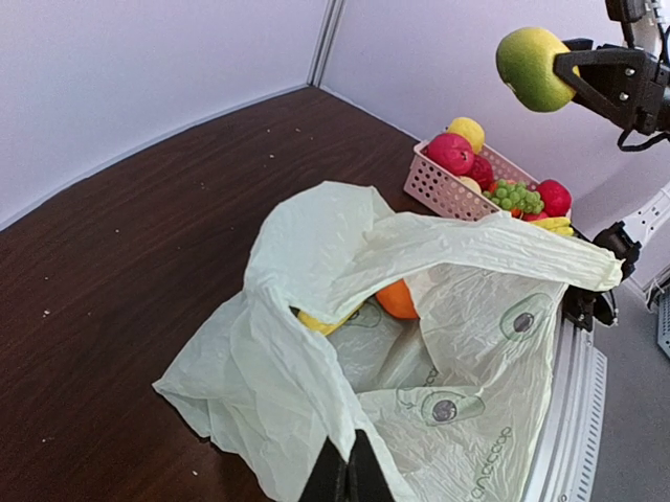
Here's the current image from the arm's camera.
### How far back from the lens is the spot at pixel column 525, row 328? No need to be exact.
about 29 cm

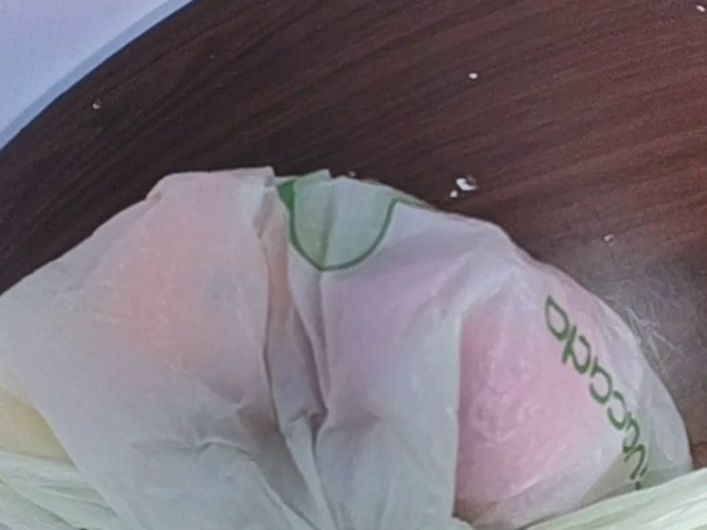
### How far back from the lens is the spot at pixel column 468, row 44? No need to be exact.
about 20 cm

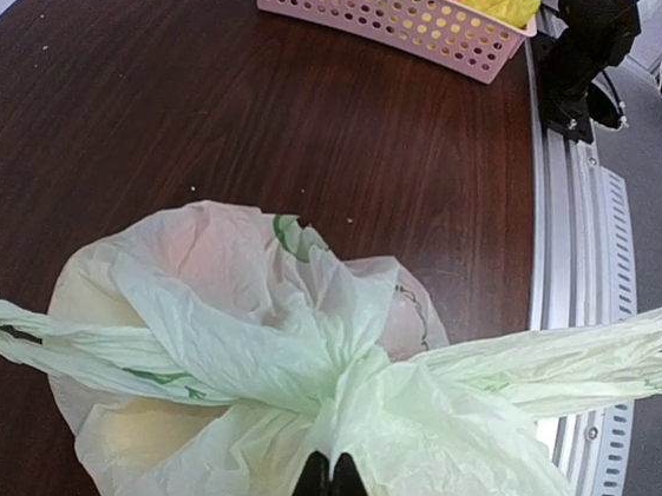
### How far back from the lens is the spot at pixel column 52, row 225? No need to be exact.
about 25 cm

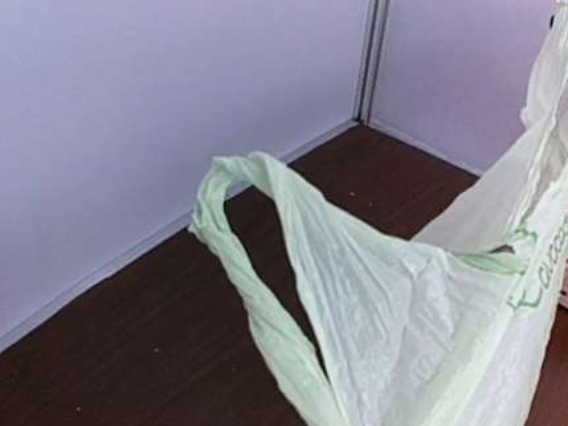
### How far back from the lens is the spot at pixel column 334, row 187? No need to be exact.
about 72 cm

